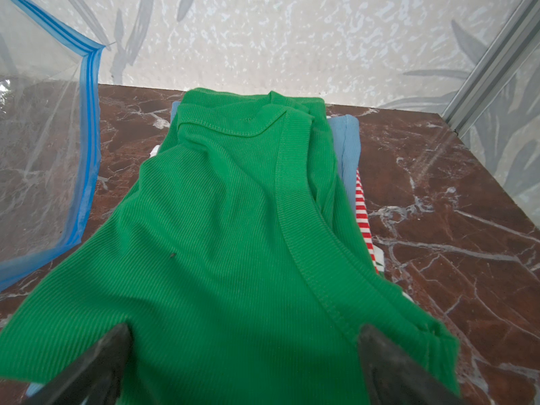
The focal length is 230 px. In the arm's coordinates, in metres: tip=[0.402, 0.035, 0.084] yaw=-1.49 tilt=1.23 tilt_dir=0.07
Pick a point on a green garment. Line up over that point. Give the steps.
Green garment: at (226, 260)
Going straight down, the gripper lands at: (237, 371)
Offset right in the image ≈ -0.009 m
Offset up in the image ≈ 0.041 m
Image right, in the arm's axes = (cos(yaw), sin(yaw)) = (cos(-1.49), sin(-1.49)) = (0.081, -0.997)
Image up, in the arm's axes = (-sin(yaw), cos(yaw)) = (0.997, 0.081)
Move = offset right × image right + offset up × image up = -0.009 × (0.081, -0.997) + 0.041 × (0.997, 0.081) = (0.040, 0.012) m
Target = tip + move = (0.402, 0.035) + (0.040, 0.012) = (0.442, 0.047) m
Length of the move = √(0.040² + 0.012²) = 0.042 m
Already lined up (within 0.02 m)? 0.042 ≥ 0.02, so no
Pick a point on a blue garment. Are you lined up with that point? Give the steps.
Blue garment: at (344, 125)
Going straight down, the gripper lands at: (237, 371)
Offset right in the image ≈ 0.109 m
Offset up in the image ≈ 0.197 m
Image right, in the arm's axes = (cos(yaw), sin(yaw)) = (cos(-1.49), sin(-1.49)) = (0.081, -0.997)
Image up, in the arm's axes = (-sin(yaw), cos(yaw)) = (0.997, 0.081)
Move = offset right × image right + offset up × image up = 0.109 × (0.081, -0.997) + 0.197 × (0.997, 0.081) = (0.205, -0.093) m
Target = tip + move = (0.402, 0.035) + (0.205, -0.093) = (0.607, -0.058) m
Length of the move = √(0.205² + (-0.093)²) = 0.225 m
Lined up (within 0.02 m)? 0.225 ≥ 0.02, so no
